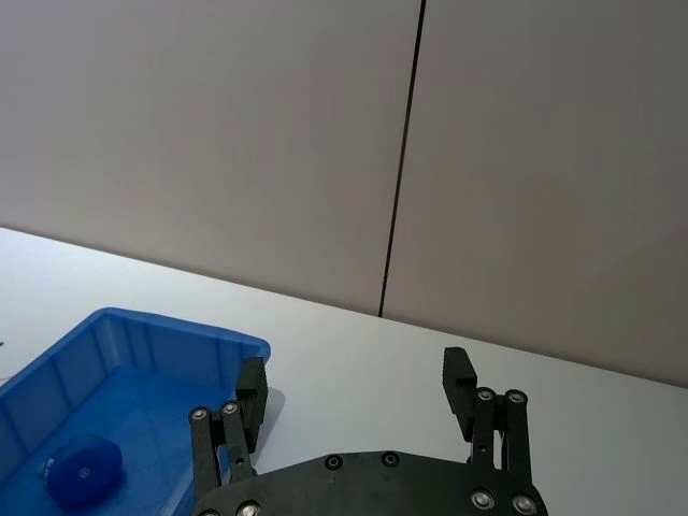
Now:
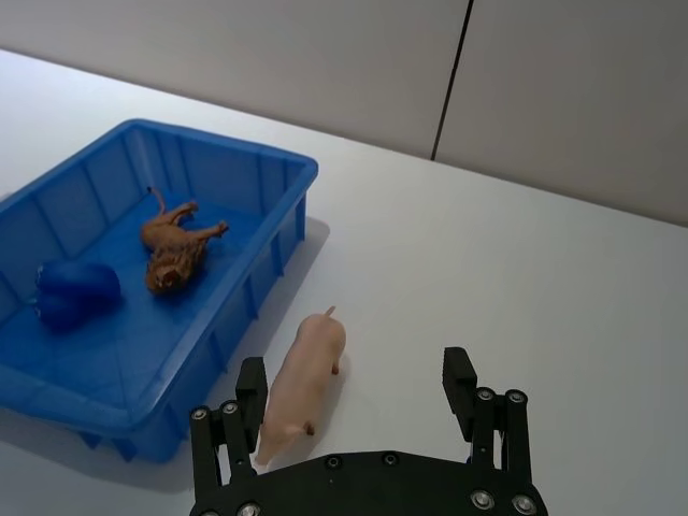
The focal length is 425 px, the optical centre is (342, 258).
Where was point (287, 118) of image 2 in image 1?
[248, 281]
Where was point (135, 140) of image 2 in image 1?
[105, 328]
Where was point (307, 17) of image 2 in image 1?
[263, 204]
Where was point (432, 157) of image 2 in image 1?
[380, 313]
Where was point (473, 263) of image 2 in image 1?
[418, 424]
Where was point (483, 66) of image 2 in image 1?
[412, 241]
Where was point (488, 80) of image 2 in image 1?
[418, 251]
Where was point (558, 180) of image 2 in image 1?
[491, 329]
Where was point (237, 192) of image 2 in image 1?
[198, 370]
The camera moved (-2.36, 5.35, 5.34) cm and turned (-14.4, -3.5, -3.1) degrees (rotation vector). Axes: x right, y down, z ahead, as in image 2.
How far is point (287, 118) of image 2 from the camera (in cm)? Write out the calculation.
Match in image 1: (248, 281)
Lens distortion: small
Corrected for the turn = (248, 281) rotated by (14.4, 3.5, 3.1) degrees = (275, 169)
Disparity in y = 169 - 118 = 51 px
Pixels from centre = 169 - 258 = -89 px
Depth = (focal length * move down - pixels from centre * move ahead) / disparity = (425 * 5.35 - (-89) * 5.34) / 51 = (2273.75 - (-475.26)) / 51 = 2749.01 / 51 = 53.9 cm
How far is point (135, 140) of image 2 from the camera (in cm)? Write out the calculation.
Match in image 1: (105, 328)
Lens distortion: small
Corrected for the turn = (105, 328) rotated by (14.4, 3.5, 3.1) degrees = (139, 208)
Disparity in y = 208 - 140 = 68 px
Pixels from centre = 208 - 258 = -50 px
Depth = (focal length * move down - pixels from centre * move ahead) / disparity = (425 * 5.35 - (-50) * 5.34) / 68 = (2273.75 - (-267)) / 68 = 2540.75 / 68 = 37.4 cm
